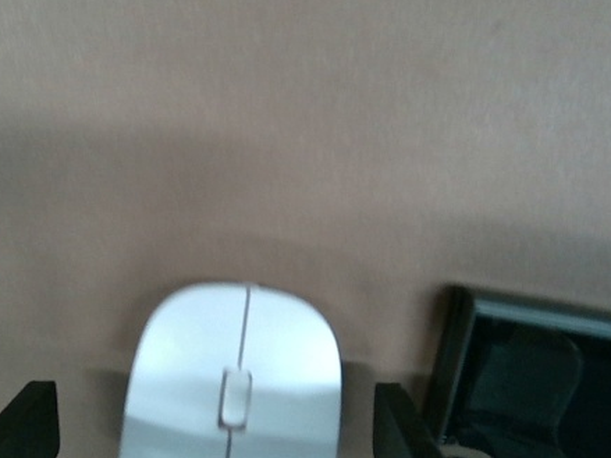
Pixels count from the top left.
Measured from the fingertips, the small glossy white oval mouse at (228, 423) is 35 mm away.
